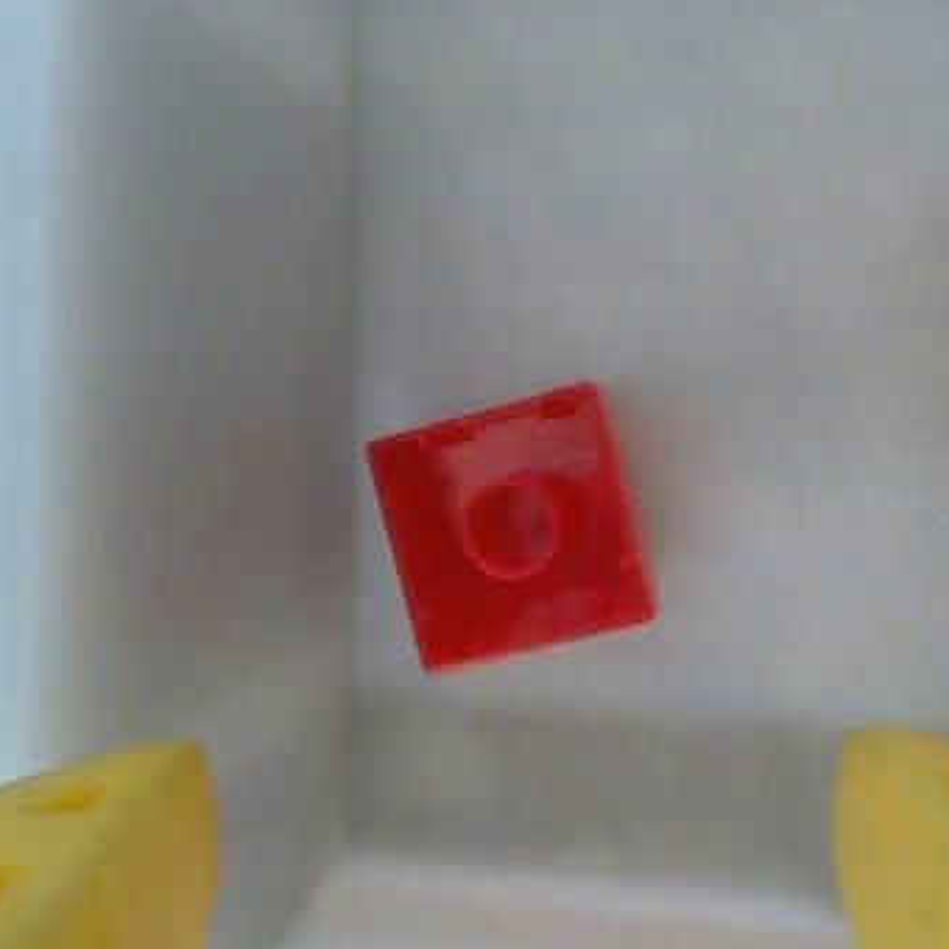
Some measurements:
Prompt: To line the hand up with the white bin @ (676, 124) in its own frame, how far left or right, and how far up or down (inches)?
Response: Move 0.9 in to the right and 1.4 in up.

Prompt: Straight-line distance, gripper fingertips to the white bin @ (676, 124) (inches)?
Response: The white bin @ (676, 124) is 4.1 in away.

